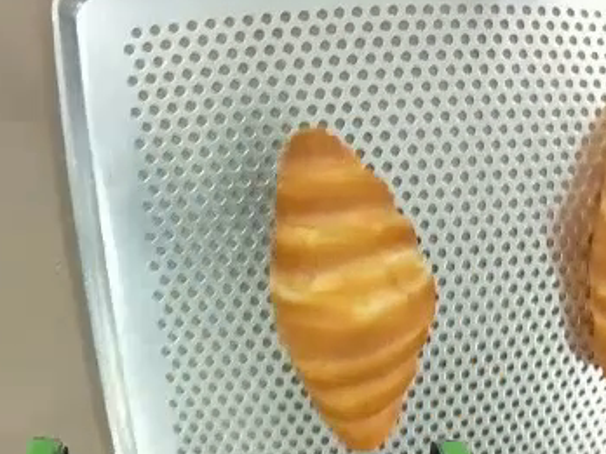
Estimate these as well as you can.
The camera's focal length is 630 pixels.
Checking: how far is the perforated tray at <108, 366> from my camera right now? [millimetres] about 280 mm
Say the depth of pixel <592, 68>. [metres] about 0.284 m
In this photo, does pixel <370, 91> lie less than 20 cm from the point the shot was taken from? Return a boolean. false
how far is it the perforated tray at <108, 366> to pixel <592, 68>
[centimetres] about 27.5 cm
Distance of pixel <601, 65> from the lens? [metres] about 0.285 m
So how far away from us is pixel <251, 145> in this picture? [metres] about 0.276 m
